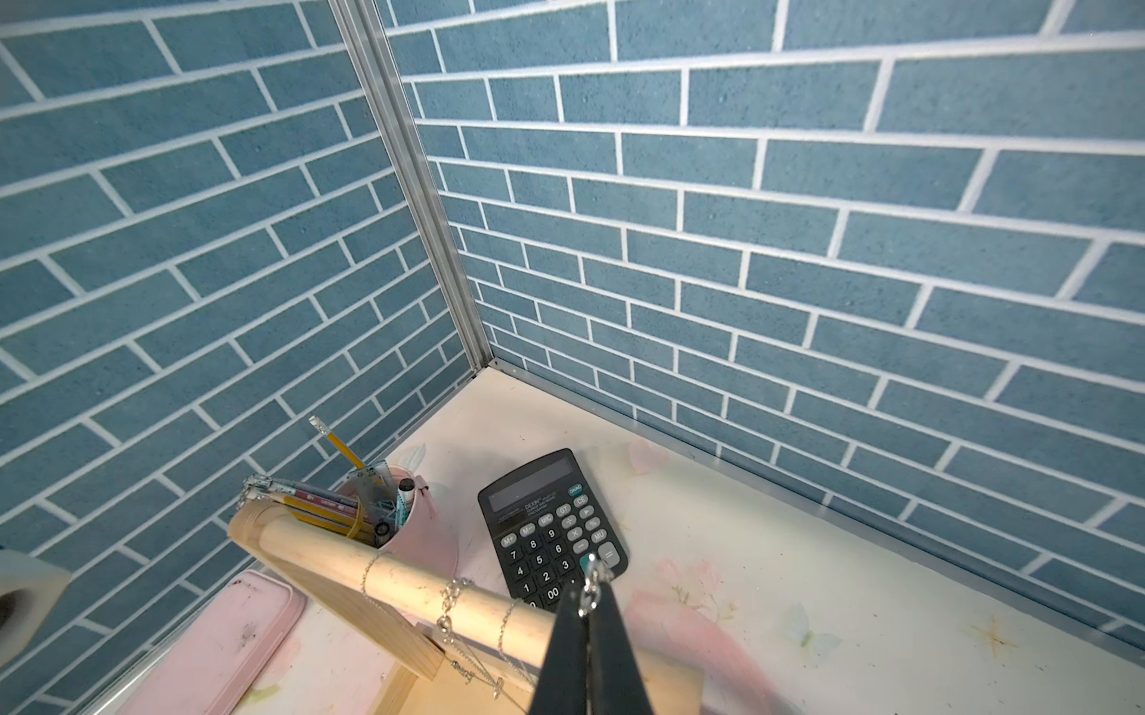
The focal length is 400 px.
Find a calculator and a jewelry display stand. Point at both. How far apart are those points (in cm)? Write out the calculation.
Calculator: pixel (546, 519), depth ≈ 44.0 cm
Jewelry display stand: pixel (364, 584), depth ≈ 18.3 cm
Gap across the image ≈ 8.9 cm
Depth gap = 44.0 - 18.3 = 25.7 cm
Total distance = √(gap across the image² + depth gap²) = √(8.9² + 25.7²) = 27.2 cm
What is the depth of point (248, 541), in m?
0.203
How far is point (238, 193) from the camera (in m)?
0.407
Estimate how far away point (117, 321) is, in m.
0.366
